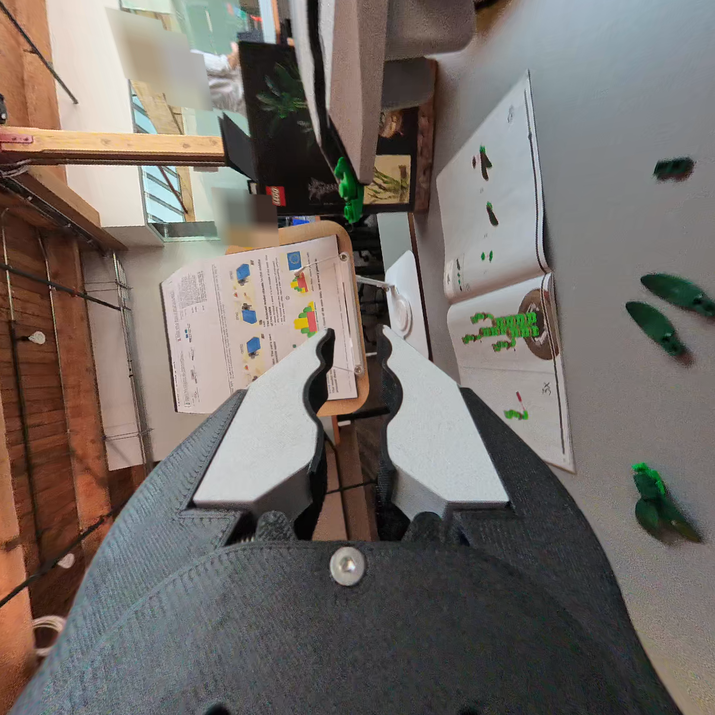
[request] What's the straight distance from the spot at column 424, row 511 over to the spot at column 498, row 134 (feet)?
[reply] ~1.3ft
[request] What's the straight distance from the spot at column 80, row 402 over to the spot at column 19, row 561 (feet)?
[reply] ~5.5ft
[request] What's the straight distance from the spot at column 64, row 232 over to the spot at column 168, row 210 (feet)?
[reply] ~3.8ft
